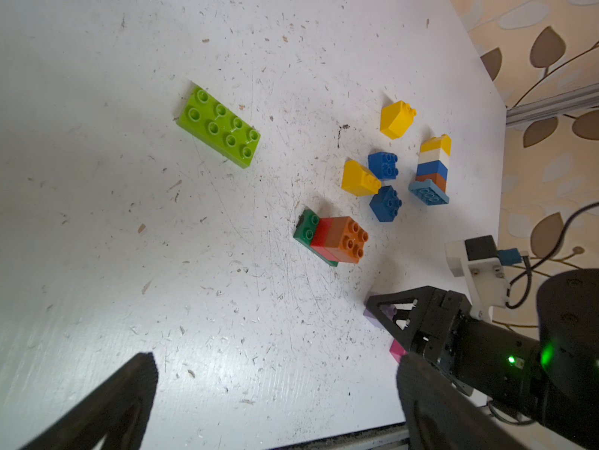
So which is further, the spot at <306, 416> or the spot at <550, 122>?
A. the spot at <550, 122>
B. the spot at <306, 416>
A

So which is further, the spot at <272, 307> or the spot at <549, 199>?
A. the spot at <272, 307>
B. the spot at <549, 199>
B

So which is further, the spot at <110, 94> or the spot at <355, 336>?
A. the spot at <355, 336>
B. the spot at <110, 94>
A

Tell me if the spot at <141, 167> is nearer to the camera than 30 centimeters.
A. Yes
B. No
A

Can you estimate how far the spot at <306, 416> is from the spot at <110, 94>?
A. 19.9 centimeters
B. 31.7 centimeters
B

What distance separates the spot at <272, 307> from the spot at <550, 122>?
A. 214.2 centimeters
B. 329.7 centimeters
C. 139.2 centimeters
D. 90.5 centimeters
D

